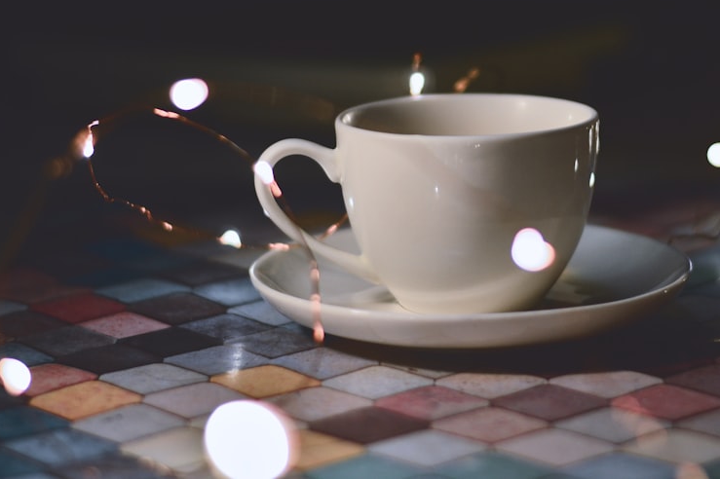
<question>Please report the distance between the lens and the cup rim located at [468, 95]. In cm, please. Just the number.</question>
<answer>68.0</answer>
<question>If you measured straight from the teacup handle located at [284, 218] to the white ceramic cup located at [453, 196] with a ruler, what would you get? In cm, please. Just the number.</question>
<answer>7.3</answer>
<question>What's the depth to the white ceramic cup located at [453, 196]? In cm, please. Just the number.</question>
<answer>60.9</answer>
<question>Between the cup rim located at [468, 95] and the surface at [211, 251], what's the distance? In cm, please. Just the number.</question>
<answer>13.8</answer>
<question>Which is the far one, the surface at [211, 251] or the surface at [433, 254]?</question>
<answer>surface at [211, 251]</answer>
